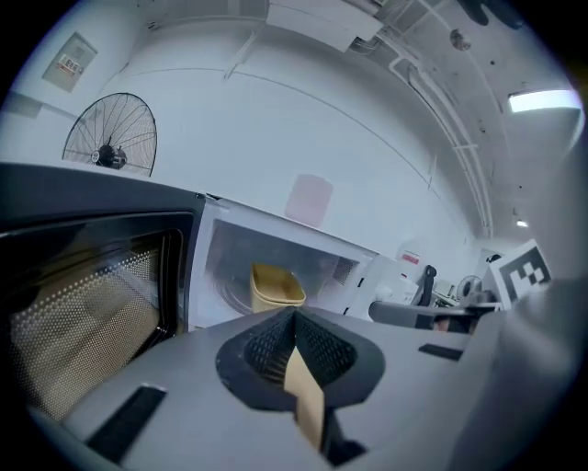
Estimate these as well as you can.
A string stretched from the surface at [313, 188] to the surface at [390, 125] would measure 75.5 in.
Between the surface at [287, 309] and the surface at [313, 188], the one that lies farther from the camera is the surface at [313, 188].
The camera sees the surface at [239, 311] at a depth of 9.9 in.
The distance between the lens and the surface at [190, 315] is 7.5 in.
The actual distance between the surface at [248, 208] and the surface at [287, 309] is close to 5.6 in.
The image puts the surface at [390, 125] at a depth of 47.0 in.
